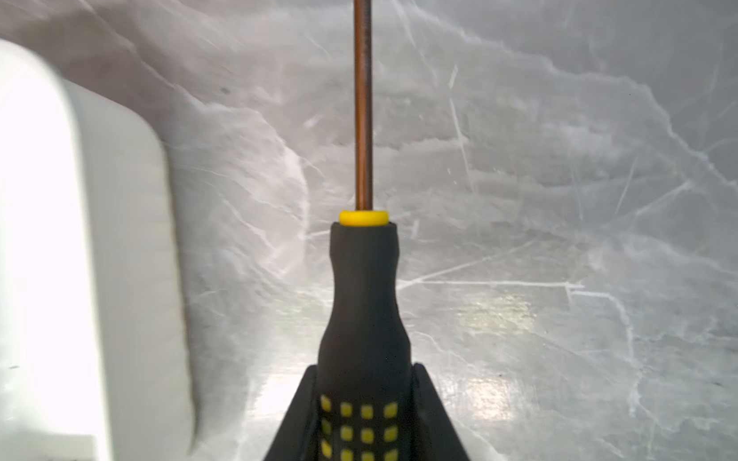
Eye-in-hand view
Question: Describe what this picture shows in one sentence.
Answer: A black-and-yellow screwdriver is held by its handle between two dark gripper fingers above a grey marble-patterned surface, with part of a white container at the left.

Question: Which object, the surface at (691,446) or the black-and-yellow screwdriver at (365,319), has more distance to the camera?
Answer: the surface at (691,446)

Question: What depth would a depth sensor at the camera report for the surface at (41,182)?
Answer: 0.206 m

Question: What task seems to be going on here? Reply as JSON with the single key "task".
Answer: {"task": "picking up or moving a screwdriver"}

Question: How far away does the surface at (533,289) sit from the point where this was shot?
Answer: 0.163 m

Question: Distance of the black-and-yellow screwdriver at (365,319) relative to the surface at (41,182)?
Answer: 0.261 m

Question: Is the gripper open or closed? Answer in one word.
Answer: Closed

